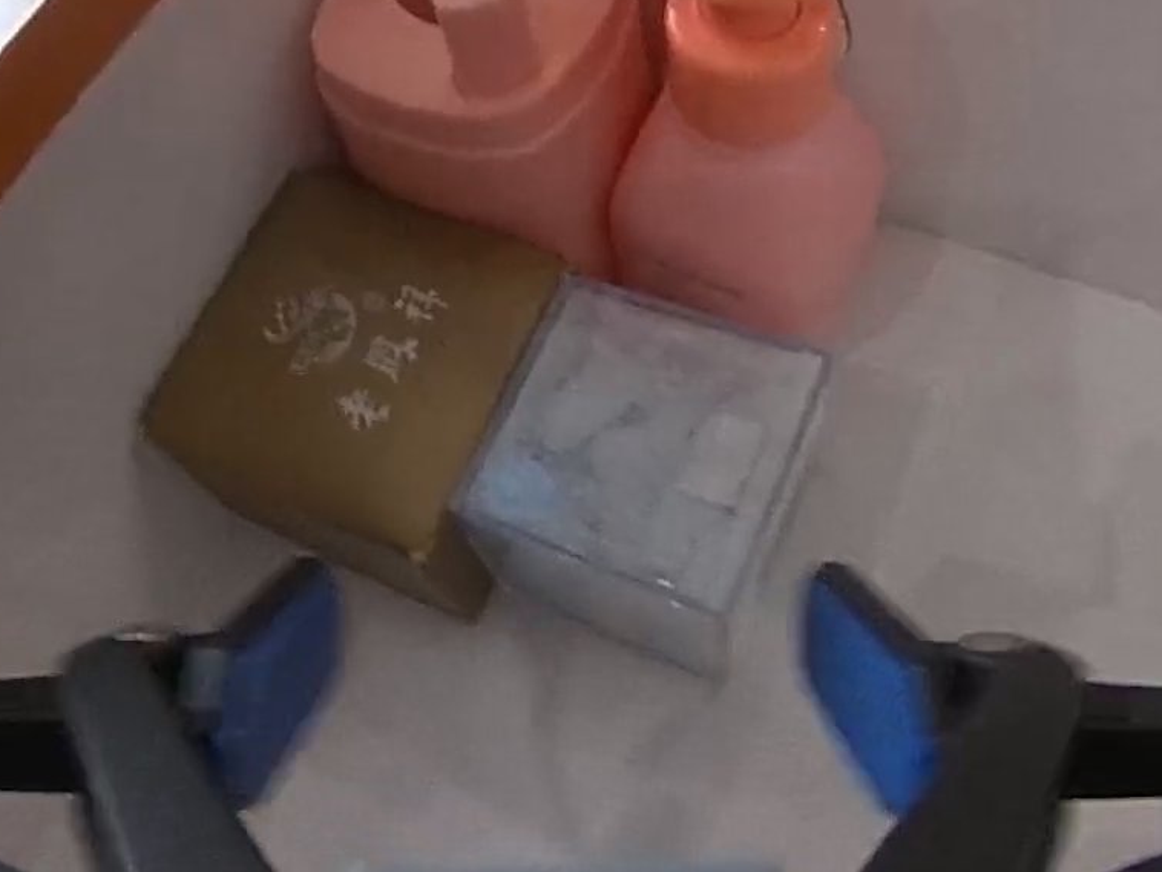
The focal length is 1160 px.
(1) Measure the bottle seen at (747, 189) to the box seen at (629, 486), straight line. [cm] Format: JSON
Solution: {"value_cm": 5.0}
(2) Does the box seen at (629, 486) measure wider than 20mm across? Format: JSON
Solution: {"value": true}
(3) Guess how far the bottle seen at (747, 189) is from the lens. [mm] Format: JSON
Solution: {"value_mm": 179}
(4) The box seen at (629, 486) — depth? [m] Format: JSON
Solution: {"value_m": 0.171}
